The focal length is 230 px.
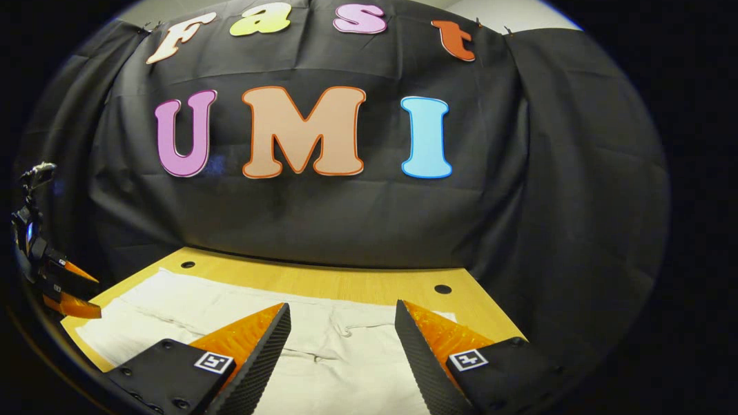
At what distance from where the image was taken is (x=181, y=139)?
0.507 meters

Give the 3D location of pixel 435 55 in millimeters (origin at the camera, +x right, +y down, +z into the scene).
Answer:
(266, -627, 606)

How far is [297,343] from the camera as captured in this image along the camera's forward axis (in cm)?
35.3

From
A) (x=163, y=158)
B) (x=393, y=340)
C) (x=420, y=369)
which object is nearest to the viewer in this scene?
(x=420, y=369)

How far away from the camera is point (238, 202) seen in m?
0.623

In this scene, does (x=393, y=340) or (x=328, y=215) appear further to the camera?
(x=328, y=215)

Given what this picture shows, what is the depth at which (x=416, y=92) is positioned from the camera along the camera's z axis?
627mm

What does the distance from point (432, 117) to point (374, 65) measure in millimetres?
270

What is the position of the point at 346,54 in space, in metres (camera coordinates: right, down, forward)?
(-0.051, -0.571, 0.562)

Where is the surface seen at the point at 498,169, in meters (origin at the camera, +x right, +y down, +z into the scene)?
(0.480, -0.157, 0.705)

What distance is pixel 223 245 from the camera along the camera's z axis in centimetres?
66.8

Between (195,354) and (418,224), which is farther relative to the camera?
(418,224)

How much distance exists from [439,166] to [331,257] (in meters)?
0.483

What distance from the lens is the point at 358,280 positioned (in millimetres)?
659

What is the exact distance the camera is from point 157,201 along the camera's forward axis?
559 millimetres

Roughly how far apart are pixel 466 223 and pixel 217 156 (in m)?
0.860

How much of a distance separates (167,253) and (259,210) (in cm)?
54.7

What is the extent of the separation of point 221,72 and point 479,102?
912 millimetres

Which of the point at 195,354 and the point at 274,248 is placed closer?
the point at 195,354

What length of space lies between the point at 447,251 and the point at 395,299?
0.949 ft

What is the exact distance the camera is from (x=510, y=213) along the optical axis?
73.7cm

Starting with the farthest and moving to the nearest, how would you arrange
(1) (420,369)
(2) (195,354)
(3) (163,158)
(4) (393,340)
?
1. (3) (163,158)
2. (4) (393,340)
3. (1) (420,369)
4. (2) (195,354)

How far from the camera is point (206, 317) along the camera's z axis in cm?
34.7
